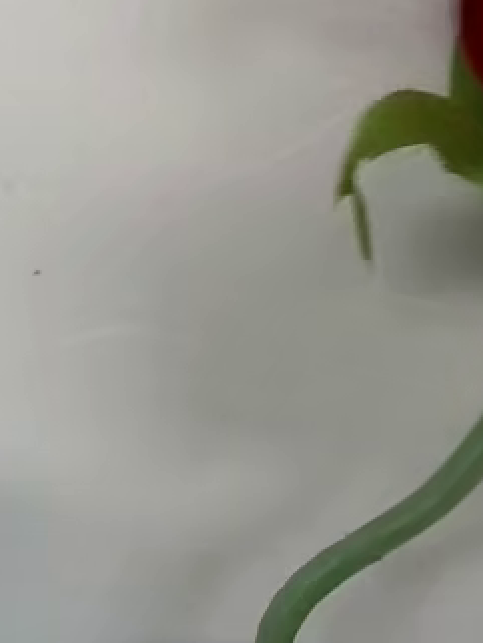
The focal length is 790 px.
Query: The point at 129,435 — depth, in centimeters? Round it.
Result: Estimated at 12 cm.
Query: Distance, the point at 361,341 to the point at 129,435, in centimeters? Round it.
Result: My estimate is 4 cm.
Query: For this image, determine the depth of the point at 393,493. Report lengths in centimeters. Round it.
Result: Estimated at 11 cm.
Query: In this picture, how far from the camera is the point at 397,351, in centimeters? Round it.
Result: About 11 cm from the camera.
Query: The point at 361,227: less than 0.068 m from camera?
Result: No.
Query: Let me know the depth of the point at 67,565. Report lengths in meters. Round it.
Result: Its depth is about 0.12 m.
